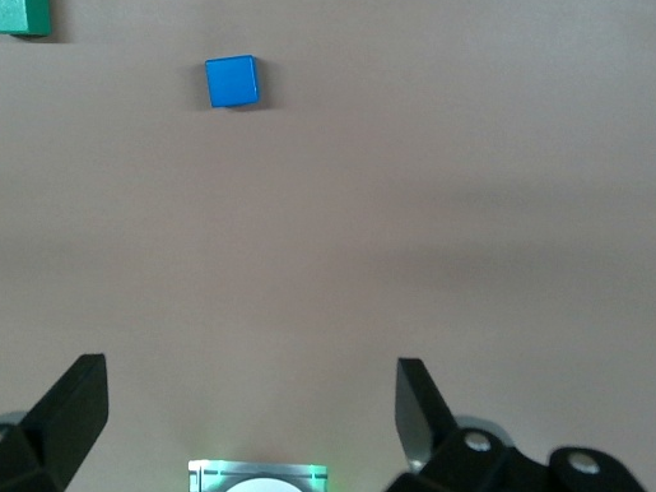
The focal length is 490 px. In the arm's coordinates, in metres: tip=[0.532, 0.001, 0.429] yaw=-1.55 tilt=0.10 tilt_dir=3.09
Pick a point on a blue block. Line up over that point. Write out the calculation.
Blue block: at (231, 75)
Going straight down, the gripper lands at: (279, 160)
Error right in the image ≈ -0.048 m
Error up in the image ≈ 0.098 m
Image right, in the arm's axes = (cos(yaw), sin(yaw)) = (cos(-1.55), sin(-1.55)) = (0.021, -1.000)
Image up, in the arm's axes = (-sin(yaw), cos(yaw)) = (1.000, 0.021)
Move = error right × image right + error up × image up = -0.048 × (0.021, -1.000) + 0.098 × (1.000, 0.021) = (0.097, 0.050) m
New position = tip + move = (0.532, 0.001) + (0.097, 0.050) = (0.629, 0.051) m
Length of the move = √(0.097² + 0.050²) = 0.109 m
Lined up already (within 0.02 m)? 0.109 ≥ 0.02, so no
